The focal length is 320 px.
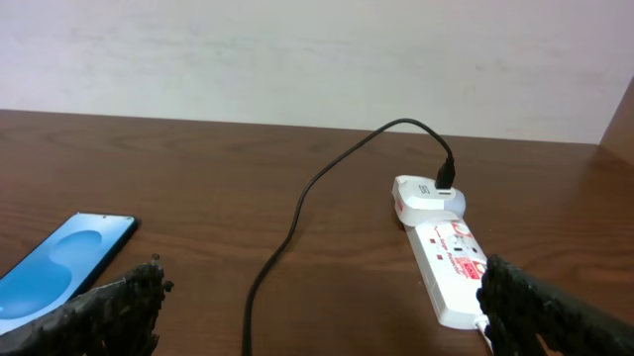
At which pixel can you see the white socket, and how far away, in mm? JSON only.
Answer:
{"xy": [445, 252], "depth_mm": 304}

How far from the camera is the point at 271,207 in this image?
1.295 feet

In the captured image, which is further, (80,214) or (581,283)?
(80,214)

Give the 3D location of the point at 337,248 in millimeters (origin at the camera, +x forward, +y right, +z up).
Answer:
(339, 25, -76)

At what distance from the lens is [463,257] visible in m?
0.30

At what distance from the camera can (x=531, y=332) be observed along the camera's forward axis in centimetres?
7.8

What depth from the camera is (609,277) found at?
1.048 ft

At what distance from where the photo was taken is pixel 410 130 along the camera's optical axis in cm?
61.0

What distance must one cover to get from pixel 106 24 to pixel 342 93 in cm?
41.2

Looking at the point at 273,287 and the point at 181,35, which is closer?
the point at 273,287

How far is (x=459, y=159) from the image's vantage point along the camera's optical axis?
523 mm

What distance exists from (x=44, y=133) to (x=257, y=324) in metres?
0.53

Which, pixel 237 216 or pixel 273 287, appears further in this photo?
pixel 237 216

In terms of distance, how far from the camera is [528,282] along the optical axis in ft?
0.25

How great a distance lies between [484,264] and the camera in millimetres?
290

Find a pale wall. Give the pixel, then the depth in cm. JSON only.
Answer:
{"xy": [298, 49], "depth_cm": 54.1}

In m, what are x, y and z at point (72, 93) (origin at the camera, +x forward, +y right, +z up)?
(0.593, -0.450, 0.155)

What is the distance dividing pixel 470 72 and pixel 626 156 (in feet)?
1.02

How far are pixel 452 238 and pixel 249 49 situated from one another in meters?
0.43
